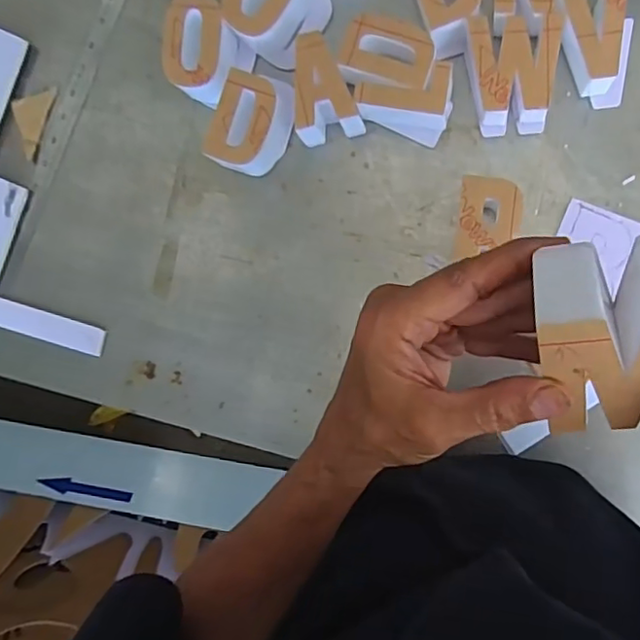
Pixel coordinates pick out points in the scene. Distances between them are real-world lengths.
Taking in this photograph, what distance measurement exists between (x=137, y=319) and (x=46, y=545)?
0.96m

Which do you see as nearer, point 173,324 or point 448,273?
point 448,273

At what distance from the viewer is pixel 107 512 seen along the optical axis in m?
1.44

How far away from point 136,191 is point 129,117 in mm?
76

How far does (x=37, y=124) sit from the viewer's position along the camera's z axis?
65.5cm

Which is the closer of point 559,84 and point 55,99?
point 559,84

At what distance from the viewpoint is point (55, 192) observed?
65.2 cm

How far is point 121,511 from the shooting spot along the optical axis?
1.43 m

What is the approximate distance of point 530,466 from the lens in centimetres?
42.1

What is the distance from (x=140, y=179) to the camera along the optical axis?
2.061 feet

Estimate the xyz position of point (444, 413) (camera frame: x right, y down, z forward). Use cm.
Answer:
(5.6, 4.2, 25.2)

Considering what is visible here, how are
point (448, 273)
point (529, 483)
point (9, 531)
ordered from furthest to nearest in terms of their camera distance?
point (9, 531)
point (529, 483)
point (448, 273)

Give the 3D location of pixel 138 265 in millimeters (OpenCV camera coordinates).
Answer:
(-174, -54, 631)

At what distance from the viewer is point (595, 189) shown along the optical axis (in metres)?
0.52

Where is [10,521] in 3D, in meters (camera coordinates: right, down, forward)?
(-0.646, 0.436, 1.387)

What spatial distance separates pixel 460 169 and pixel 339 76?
0.456 feet

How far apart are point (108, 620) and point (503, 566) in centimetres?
19.5

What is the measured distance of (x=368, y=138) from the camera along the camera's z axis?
22.55 inches

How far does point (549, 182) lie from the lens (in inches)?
20.97

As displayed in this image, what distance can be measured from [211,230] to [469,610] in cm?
44.7

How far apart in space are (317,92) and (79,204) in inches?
10.61

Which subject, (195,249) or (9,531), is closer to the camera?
(195,249)

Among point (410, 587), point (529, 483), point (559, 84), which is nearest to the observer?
point (410, 587)
